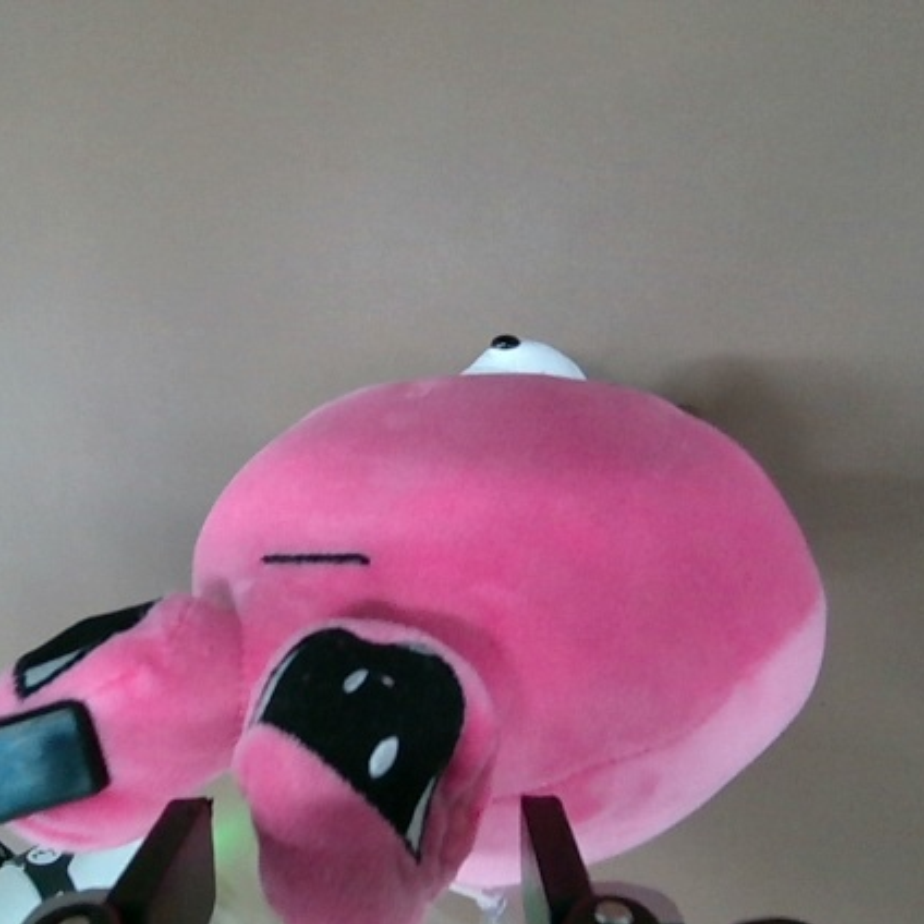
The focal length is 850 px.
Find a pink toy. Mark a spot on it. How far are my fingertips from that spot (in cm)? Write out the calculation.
Where the fingertips would meet: at (364, 833), depth ≈ 16.4 cm
Pink toy: at (480, 589), depth ≈ 18.9 cm
Ahead = object depth − fingertip depth = 18.9 − 16.4 = 2.5 cm
Right of the fingertips ≈ 2.4 cm
Down from the fingertips ≈ -4.6 cm
Straight-line distance = √(ahead² + right² + down²) = √(2.5² + 2.4² + (-4.6)²) = 5.8 cm
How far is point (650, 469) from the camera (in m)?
0.202
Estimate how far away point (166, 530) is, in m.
0.853
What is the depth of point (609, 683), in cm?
18.4
